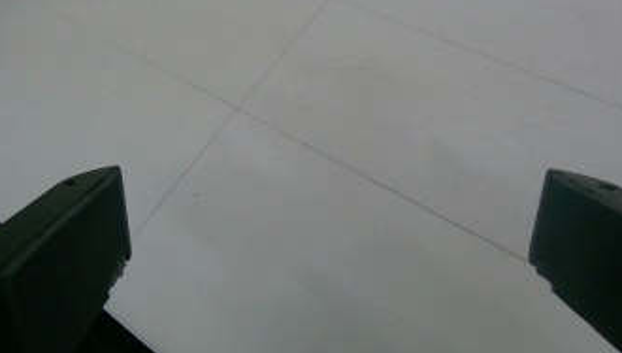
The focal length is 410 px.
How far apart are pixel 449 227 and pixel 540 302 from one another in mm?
43

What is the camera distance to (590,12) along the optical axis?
0.22 metres

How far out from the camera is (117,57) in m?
0.23

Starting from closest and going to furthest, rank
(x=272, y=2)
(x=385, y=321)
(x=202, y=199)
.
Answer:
(x=385, y=321)
(x=202, y=199)
(x=272, y=2)

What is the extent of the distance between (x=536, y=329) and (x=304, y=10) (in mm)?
193

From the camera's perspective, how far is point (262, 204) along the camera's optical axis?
0.19 m

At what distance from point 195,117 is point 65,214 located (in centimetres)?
14.5

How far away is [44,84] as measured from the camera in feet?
0.72

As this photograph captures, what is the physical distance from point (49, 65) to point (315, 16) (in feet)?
0.51

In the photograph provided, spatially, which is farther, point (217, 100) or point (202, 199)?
point (217, 100)

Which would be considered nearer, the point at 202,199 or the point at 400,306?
the point at 400,306

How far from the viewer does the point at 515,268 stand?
0.17m

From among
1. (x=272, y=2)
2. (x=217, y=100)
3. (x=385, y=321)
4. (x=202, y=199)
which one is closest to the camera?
(x=385, y=321)

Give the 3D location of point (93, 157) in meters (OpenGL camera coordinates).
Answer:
(-0.110, 0.009, -0.200)

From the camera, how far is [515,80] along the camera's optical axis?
0.683ft

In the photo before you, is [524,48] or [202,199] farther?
[524,48]

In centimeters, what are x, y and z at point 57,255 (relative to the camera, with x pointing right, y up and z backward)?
(-4.1, -1.3, -6.5)

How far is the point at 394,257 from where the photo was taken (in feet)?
0.57

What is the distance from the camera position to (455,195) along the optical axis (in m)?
0.18

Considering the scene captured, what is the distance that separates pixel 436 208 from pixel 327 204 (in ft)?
0.16

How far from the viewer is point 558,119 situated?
198 millimetres

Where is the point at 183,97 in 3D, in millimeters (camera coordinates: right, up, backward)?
(-68, 42, -213)

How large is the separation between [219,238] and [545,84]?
17.5 cm
